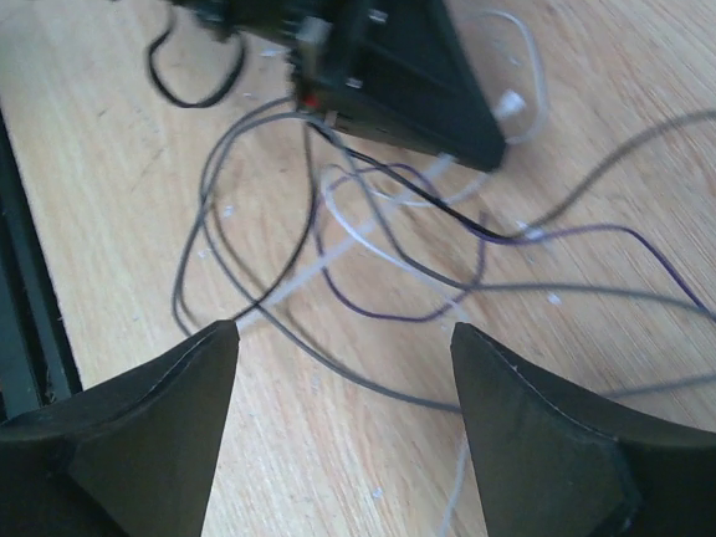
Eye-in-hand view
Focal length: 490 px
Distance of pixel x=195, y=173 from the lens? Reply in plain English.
The camera is 29.6cm from pixel x=195, y=173.

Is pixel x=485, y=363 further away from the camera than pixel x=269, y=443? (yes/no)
No

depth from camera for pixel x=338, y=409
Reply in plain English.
I'd say 23.5cm.

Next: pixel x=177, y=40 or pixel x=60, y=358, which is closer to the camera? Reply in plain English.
Looks like pixel x=60, y=358.

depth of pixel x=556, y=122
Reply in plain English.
The depth is 26.2cm.

